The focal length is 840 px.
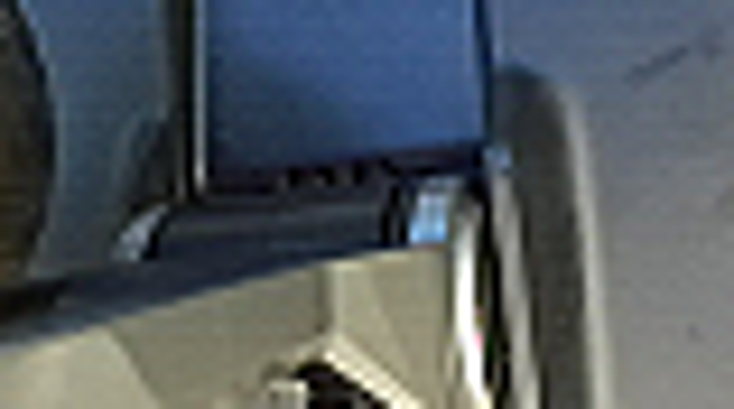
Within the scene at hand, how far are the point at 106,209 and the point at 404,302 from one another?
0.272 meters

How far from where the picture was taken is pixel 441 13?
46.8 centimetres

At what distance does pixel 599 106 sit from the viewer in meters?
0.416

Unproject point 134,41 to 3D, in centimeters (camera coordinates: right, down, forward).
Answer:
(-14.8, -10.3, 51.9)

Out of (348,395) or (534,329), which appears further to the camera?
(534,329)

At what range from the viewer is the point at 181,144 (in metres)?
0.525

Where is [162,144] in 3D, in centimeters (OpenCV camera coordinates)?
(-12.9, -3.8, 52.0)

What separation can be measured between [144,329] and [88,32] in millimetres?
394

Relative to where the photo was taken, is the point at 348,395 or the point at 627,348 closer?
the point at 348,395

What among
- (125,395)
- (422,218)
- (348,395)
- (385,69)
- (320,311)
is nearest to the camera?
(125,395)

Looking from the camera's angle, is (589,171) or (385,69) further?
(385,69)

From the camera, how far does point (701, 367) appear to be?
40.8 centimetres

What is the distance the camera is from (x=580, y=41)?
417 mm

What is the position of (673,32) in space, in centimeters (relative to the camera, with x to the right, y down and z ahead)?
(14.4, -8.2, 40.8)

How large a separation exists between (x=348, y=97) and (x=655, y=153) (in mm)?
176

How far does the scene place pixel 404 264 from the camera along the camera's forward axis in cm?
33.6

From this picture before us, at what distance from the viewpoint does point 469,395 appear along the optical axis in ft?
1.250

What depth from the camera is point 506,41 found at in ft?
1.401

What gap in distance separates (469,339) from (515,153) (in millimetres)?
97

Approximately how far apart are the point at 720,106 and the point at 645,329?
0.362ft

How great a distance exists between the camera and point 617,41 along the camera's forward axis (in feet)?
1.356

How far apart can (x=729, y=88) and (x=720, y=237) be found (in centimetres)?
6.9

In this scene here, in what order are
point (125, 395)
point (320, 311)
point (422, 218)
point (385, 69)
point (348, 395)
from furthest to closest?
1. point (385, 69)
2. point (422, 218)
3. point (348, 395)
4. point (320, 311)
5. point (125, 395)
